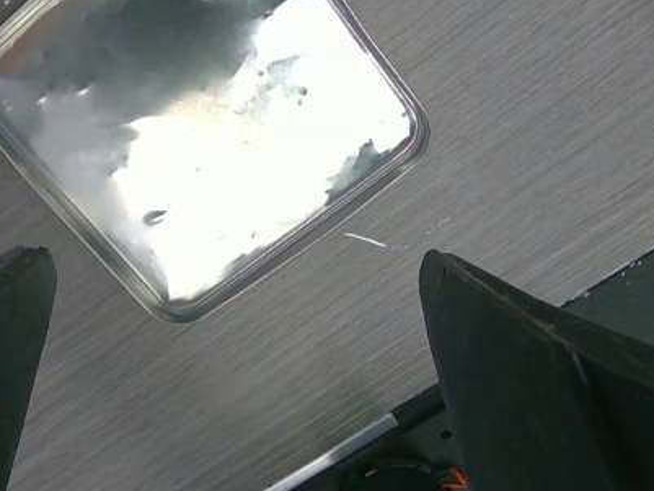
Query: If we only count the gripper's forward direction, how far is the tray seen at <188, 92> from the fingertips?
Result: 16.7cm in the pointing direction.
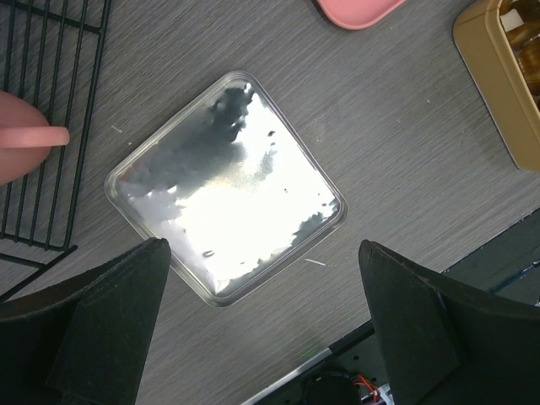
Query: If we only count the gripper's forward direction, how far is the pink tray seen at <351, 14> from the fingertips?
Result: 24.0cm in the pointing direction.
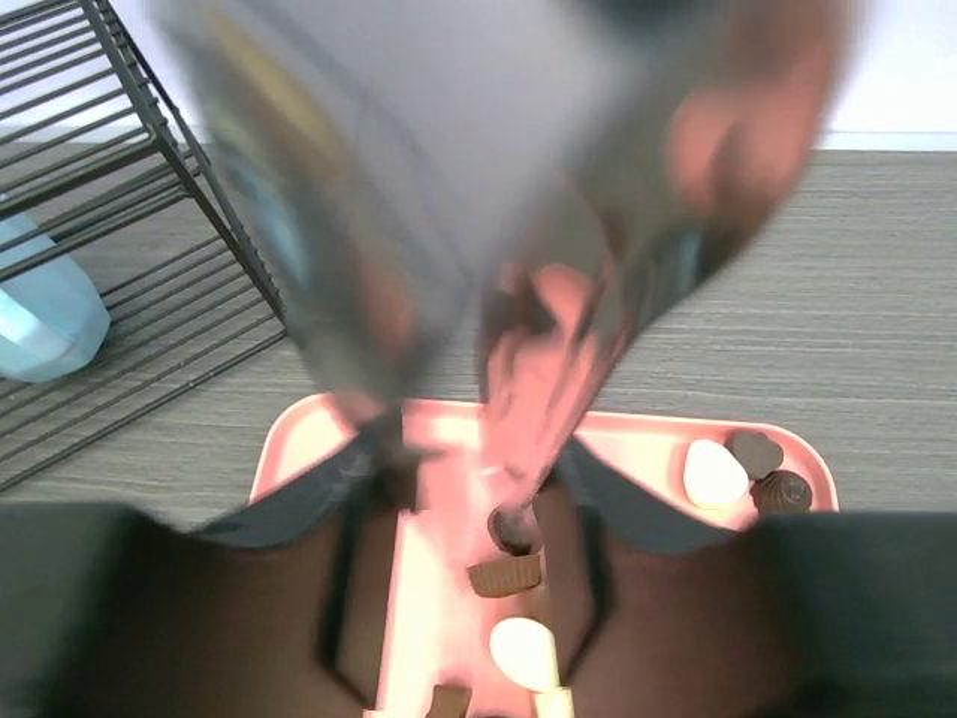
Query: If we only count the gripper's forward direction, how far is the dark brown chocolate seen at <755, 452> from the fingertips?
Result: 7.6cm in the pointing direction.
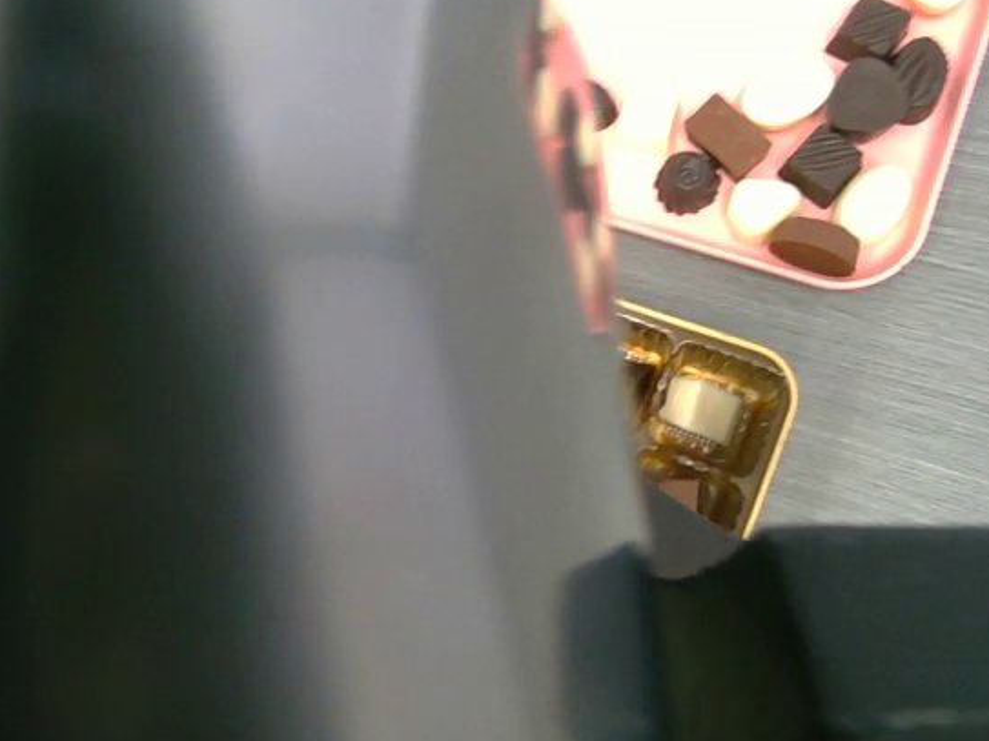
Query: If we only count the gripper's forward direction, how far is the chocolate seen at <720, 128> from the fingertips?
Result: 19.0cm in the pointing direction.
